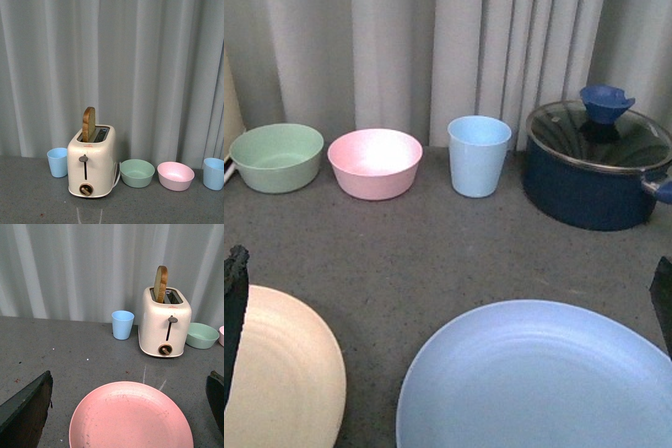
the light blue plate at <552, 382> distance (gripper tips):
33.6 centimeters
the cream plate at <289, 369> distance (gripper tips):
33.3 centimeters
